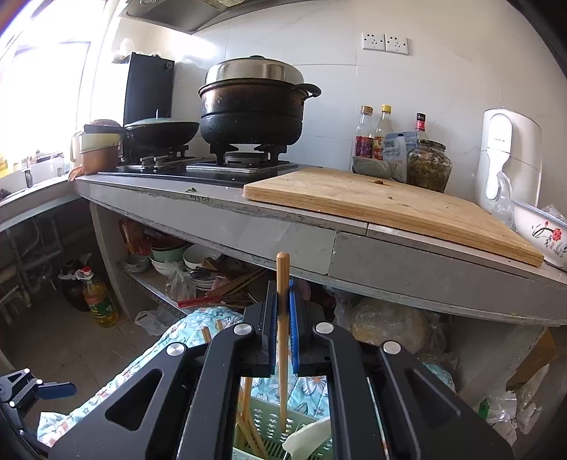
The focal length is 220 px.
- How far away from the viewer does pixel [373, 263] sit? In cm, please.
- That's 22.0 centimeters.
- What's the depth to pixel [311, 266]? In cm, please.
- Its depth is about 25.4 centimeters.
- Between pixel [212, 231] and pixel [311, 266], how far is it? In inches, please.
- My estimate is 5.9 inches.
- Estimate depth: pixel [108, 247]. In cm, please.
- Approximately 76.6 centimeters.
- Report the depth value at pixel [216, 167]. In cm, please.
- Pixel [216, 167] sits about 47.3 centimeters away.
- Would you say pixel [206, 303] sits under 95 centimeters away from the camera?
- Yes.
